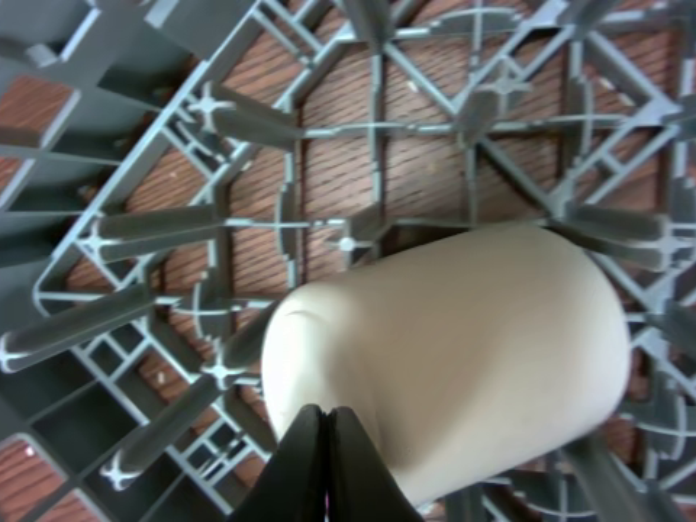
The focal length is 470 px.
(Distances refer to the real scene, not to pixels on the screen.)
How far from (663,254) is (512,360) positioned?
5.8 centimetres

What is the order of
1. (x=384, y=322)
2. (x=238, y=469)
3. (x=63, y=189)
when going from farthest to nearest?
(x=238, y=469)
(x=63, y=189)
(x=384, y=322)

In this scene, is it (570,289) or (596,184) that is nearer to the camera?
(570,289)

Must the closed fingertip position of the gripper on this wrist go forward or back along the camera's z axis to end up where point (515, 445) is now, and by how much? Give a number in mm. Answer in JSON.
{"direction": "forward", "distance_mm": 26}

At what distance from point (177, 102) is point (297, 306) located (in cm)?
13.4

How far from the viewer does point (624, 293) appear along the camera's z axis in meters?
0.19

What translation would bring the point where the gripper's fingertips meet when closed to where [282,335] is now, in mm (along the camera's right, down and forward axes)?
(-12, -15, 28)

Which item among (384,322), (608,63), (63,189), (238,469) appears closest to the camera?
(384,322)

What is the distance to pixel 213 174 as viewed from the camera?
0.692 feet

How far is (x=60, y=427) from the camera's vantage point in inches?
7.89

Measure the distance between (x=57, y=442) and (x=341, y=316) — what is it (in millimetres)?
161

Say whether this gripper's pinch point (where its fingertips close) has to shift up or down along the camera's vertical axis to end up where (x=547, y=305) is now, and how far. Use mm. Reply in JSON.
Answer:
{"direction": "up", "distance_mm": 23}

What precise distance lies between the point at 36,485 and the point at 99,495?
0.12m

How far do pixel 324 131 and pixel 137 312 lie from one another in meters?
0.12

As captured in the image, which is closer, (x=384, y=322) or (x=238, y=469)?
(x=384, y=322)

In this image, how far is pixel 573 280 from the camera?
131mm

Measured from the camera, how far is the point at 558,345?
0.404 feet

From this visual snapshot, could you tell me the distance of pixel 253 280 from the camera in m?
0.23

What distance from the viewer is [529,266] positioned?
0.13 meters

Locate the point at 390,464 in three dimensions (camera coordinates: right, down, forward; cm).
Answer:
(0.9, 4.4, 10.3)

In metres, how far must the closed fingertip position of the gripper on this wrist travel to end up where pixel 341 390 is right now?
0.01

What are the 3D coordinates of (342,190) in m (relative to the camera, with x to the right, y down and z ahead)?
(-0.003, -0.032, 0.213)

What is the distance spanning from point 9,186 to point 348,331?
6.19 inches

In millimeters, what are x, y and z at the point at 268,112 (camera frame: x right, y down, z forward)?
(-29, -55, 171)

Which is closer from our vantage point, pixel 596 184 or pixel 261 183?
pixel 596 184

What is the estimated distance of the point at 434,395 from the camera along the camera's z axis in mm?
109

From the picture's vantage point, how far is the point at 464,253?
136 mm
